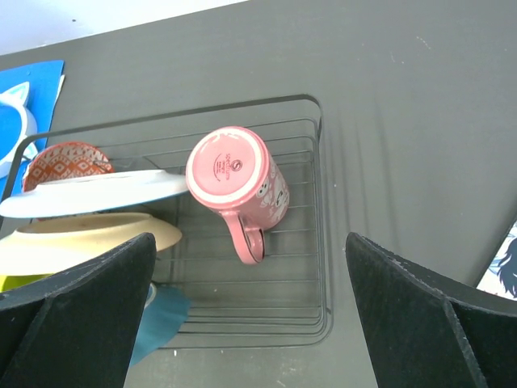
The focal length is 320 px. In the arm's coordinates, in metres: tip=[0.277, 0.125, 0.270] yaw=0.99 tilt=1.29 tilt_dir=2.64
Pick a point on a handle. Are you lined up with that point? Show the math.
Handle: at (246, 236)
Where the gripper would land if it went straight down: (308, 296)
Error right in the image ≈ -0.051 m
Error up in the image ≈ 0.053 m
Image right, in the arm's axes = (cos(yaw), sin(yaw)) = (cos(0.99), sin(0.99)) = (0.549, 0.836)
Image up, in the arm's axes = (-sin(yaw), cos(yaw)) = (-0.836, 0.549)
Move = error right × image right + error up × image up = -0.051 × (0.549, 0.836) + 0.053 × (-0.836, 0.549) = (-0.072, -0.014) m
Goal = tip + move = (0.277, 0.125) + (-0.072, -0.014) = (0.205, 0.111) m
Length of the move = √((-0.072)² + (-0.014)²) = 0.073 m
Lined up (within 0.02 m)? 0.073 ≥ 0.02, so no
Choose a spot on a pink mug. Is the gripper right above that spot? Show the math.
Pink mug: at (234, 177)
Where the gripper would land if it went straight down: (308, 296)
Error right in the image ≈ -0.048 m
Error up in the image ≈ 0.095 m
Image right, in the arm's axes = (cos(yaw), sin(yaw)) = (cos(0.99), sin(0.99)) = (0.549, 0.836)
Image up, in the arm's axes = (-sin(yaw), cos(yaw)) = (-0.836, 0.549)
Move = error right × image right + error up × image up = -0.048 × (0.549, 0.836) + 0.095 × (-0.836, 0.549) = (-0.106, 0.012) m
Goal = tip + move = (0.277, 0.125) + (-0.106, 0.012) = (0.171, 0.137) m
Length of the move = √((-0.106)² + 0.012²) = 0.107 m
Lined up (within 0.02 m)? 0.107 ≥ 0.02, so no
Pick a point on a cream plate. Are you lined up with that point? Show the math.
Cream plate: at (52, 246)
Where the gripper would land if it went straight down: (308, 296)
Error right in the image ≈ -0.205 m
Error up in the image ≈ 0.030 m
Image right, in the arm's axes = (cos(yaw), sin(yaw)) = (cos(0.99), sin(0.99)) = (0.549, 0.836)
Image up, in the arm's axes = (-sin(yaw), cos(yaw)) = (-0.836, 0.549)
Move = error right × image right + error up × image up = -0.205 × (0.549, 0.836) + 0.030 × (-0.836, 0.549) = (-0.138, -0.155) m
Goal = tip + move = (0.277, 0.125) + (-0.138, -0.155) = (0.139, -0.030) m
Length of the move = √((-0.138)² + (-0.155)²) = 0.208 m
Lined up (within 0.02 m)? 0.208 ≥ 0.02, so no
